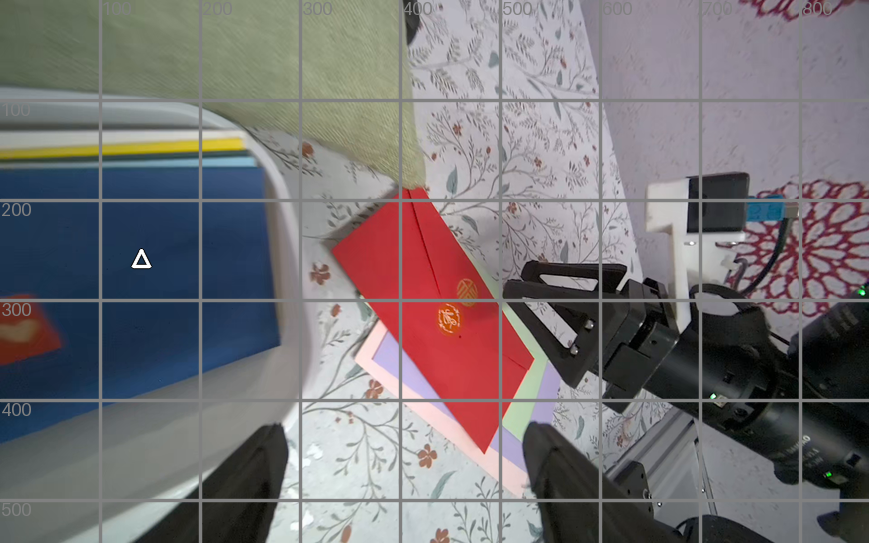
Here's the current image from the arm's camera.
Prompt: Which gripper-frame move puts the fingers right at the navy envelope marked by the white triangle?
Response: Left by 118 mm, then up by 32 mm, then forward by 58 mm

